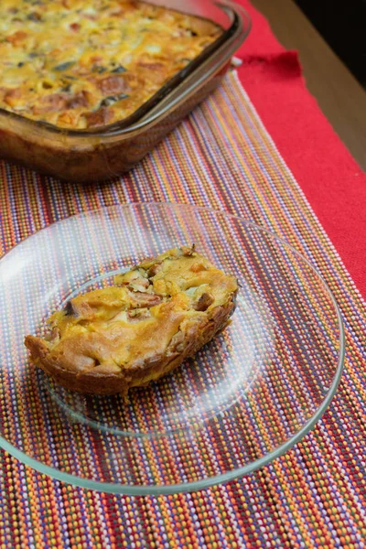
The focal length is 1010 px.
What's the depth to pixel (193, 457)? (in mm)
Looks like 505 millimeters.
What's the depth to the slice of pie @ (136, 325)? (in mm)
Looks like 526 millimeters.
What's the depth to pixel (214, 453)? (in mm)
Looks like 506 millimeters.
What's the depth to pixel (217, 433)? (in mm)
Looks like 520 millimeters.
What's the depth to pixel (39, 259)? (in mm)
Looks like 592 millimeters.
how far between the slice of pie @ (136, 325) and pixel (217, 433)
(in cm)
Around 6.9 centimeters.
